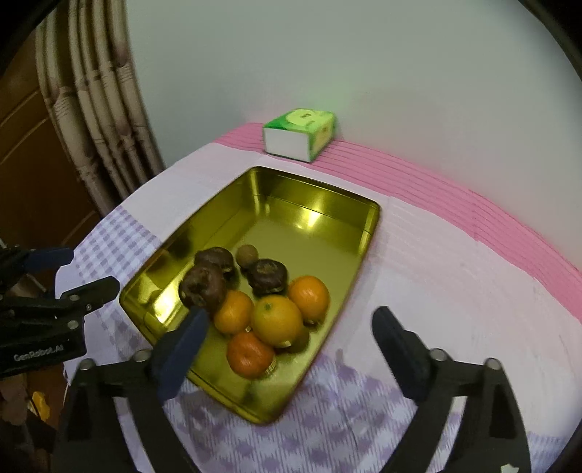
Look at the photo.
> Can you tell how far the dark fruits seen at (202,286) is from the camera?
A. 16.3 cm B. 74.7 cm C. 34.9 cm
A
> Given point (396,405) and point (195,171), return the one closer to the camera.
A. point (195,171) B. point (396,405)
B
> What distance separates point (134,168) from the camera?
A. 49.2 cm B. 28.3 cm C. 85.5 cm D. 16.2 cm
C
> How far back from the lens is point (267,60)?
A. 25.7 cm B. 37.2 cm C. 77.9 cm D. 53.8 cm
B
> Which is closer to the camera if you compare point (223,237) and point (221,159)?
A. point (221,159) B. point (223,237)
B
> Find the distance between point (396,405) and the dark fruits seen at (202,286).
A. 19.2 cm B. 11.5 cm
A
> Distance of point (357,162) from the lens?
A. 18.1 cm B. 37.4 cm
B
